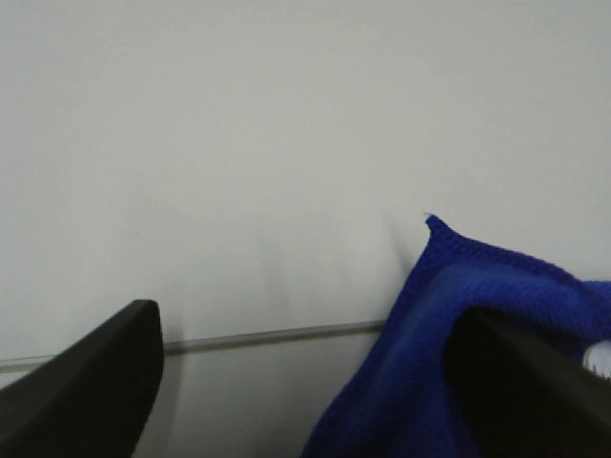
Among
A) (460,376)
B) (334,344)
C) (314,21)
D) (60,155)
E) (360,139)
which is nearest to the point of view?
(460,376)

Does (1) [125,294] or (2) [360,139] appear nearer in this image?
(1) [125,294]

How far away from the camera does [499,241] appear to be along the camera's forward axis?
0.20 m

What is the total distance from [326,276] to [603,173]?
0.17m

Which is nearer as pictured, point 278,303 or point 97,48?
point 278,303

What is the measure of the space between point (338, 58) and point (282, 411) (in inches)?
8.13

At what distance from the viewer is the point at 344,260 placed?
0.606ft

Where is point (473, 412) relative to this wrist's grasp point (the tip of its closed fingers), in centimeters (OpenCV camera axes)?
(3.8, 1.4, -1.4)

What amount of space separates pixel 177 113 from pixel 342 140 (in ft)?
0.27

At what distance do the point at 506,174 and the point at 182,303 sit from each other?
16.6 cm

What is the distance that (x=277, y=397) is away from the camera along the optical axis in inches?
5.79

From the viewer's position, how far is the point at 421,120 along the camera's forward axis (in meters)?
0.25

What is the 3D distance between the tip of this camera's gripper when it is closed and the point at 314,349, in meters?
0.04

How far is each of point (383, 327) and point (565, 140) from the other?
168 mm

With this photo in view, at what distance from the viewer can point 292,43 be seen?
28.6 cm

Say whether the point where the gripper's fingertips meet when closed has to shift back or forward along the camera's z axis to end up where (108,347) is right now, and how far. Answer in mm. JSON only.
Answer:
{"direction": "back", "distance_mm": 30}

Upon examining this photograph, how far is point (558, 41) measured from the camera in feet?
1.12

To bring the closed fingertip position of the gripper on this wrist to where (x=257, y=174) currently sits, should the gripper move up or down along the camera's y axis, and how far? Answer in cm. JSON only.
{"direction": "up", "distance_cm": 4.7}

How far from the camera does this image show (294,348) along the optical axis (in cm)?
15.8

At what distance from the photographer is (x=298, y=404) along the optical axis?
0.15 meters

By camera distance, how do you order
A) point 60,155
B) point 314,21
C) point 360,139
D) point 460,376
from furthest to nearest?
1. point 314,21
2. point 360,139
3. point 60,155
4. point 460,376

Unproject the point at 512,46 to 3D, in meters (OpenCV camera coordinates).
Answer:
(0.143, -0.111, 0.326)

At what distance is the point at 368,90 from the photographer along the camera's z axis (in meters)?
0.27

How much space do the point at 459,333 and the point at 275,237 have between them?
9.1 cm

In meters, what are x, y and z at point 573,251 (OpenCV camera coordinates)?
(0.117, 0.019, 0.206)

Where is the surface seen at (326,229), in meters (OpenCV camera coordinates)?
(0.010, 0.009, 0.193)

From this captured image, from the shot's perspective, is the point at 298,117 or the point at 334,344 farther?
the point at 298,117
